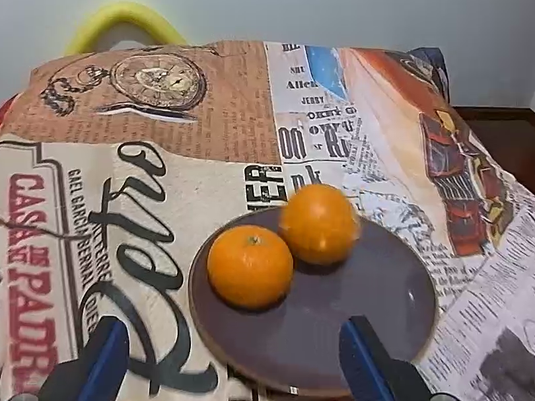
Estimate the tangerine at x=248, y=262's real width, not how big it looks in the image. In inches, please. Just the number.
2.4
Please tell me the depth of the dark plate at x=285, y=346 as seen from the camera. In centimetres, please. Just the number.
27.2
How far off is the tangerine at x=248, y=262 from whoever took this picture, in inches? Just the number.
11.1
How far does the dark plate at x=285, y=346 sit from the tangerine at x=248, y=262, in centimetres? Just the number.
6.4
